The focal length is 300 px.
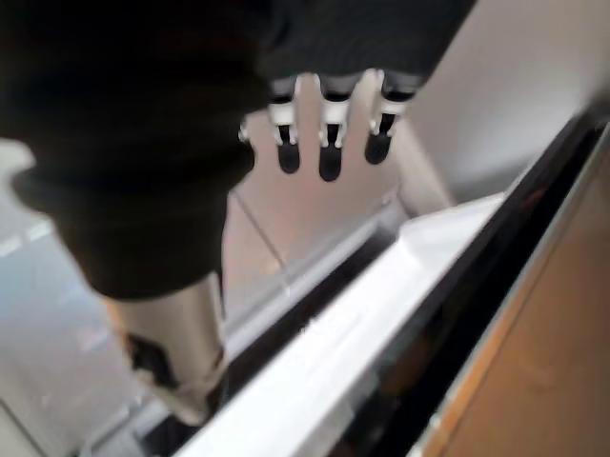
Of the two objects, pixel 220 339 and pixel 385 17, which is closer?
pixel 385 17

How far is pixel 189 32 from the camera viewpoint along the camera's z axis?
0.157ft

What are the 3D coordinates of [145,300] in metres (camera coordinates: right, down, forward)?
(-0.043, 0.017, 0.089)

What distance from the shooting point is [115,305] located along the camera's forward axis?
3.95 inches

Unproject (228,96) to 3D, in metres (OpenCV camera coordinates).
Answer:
(-0.012, -0.027, 0.056)

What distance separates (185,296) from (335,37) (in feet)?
0.272

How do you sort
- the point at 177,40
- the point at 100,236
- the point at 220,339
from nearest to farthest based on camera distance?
1. the point at 177,40
2. the point at 100,236
3. the point at 220,339

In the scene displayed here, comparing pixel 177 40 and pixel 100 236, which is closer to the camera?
pixel 177 40

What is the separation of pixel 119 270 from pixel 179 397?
8.0cm

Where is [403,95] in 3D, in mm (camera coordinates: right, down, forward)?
(43, -56, 115)

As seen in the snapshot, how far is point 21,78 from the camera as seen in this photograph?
0.154ft

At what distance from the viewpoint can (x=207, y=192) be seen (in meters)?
0.069

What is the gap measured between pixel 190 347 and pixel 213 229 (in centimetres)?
6.0

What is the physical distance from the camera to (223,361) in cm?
13.7

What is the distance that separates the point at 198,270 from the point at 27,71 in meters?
0.060

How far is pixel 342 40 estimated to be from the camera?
2.44 inches

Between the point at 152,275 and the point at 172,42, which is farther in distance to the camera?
the point at 152,275

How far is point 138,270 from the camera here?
0.081m

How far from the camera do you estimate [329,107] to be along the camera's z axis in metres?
0.144

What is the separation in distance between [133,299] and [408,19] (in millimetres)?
97

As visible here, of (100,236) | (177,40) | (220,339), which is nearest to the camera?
(177,40)

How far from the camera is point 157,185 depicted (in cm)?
6.2

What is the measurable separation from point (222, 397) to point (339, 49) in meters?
0.154
